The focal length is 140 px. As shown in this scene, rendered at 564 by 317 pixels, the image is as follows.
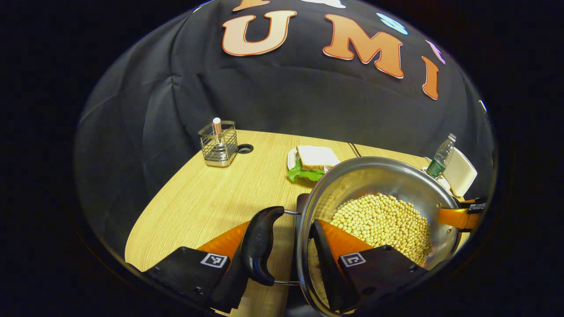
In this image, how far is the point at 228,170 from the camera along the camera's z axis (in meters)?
0.41

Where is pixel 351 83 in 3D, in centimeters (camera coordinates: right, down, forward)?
(27.6, -34.5, 43.3)

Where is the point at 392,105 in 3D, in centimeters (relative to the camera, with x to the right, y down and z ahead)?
(48.5, -27.2, 42.8)

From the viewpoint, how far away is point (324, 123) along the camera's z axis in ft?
1.89

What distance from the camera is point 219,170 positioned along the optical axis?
40.5 centimetres

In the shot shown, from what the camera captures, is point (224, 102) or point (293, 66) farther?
point (224, 102)

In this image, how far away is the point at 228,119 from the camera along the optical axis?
635 millimetres

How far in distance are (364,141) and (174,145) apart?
3.089 feet

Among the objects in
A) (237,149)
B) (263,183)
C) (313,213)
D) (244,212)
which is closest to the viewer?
(313,213)

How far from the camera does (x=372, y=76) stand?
0.38 metres

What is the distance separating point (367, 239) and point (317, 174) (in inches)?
9.40

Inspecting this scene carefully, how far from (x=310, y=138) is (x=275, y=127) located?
6.90 inches

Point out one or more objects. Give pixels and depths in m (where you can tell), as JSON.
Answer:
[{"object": "wire caddy", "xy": [218, 143]}, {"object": "sandwich", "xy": [315, 160]}, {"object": "pot", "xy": [374, 176], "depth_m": 0.201}]

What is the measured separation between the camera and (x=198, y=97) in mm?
528

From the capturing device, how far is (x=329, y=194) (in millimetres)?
172

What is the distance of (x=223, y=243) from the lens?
8.4cm

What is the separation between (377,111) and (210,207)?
0.71m

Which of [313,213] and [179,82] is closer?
[313,213]
